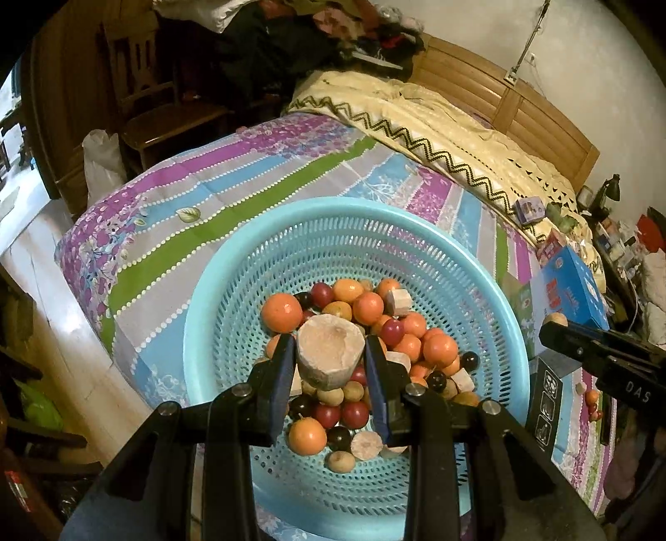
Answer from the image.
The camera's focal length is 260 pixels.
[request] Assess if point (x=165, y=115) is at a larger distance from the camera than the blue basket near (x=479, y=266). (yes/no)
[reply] Yes
